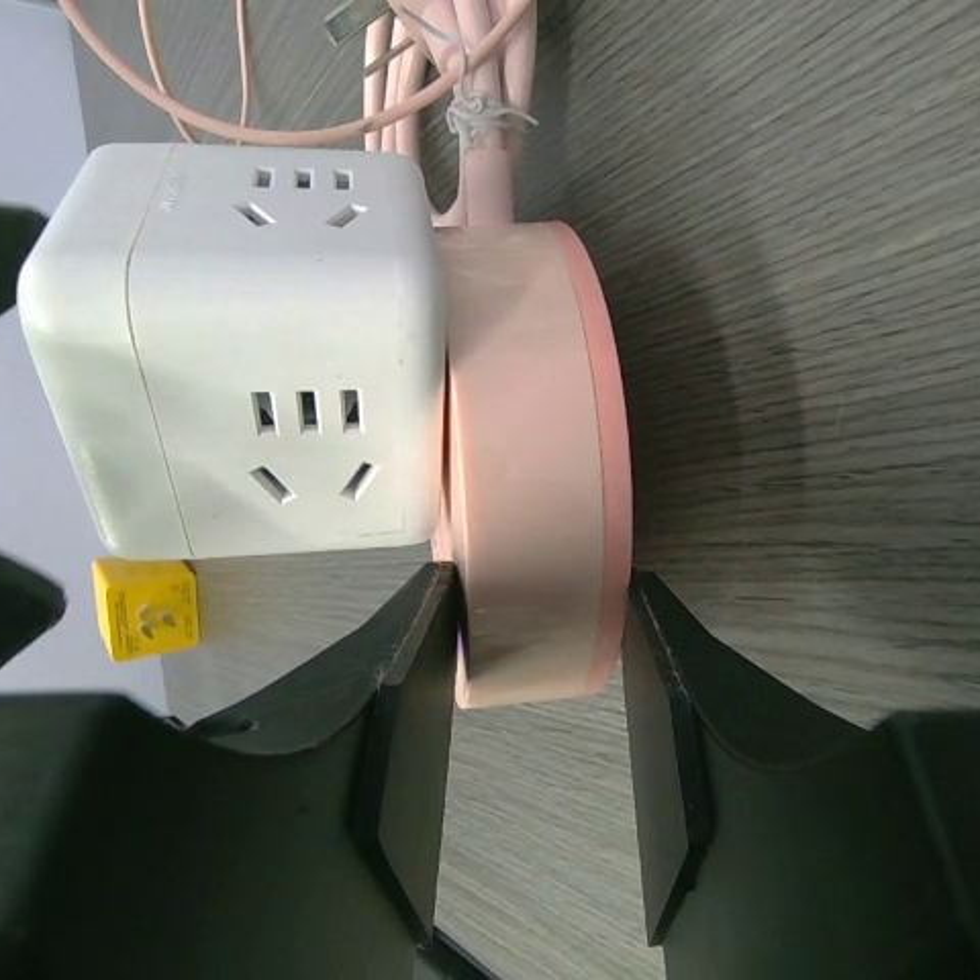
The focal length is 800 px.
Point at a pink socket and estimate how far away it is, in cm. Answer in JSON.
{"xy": [535, 409], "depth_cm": 12.5}
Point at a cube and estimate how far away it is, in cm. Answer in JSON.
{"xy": [239, 358], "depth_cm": 11.4}
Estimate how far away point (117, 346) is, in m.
0.109
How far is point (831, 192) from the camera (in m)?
0.137
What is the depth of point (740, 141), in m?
0.151
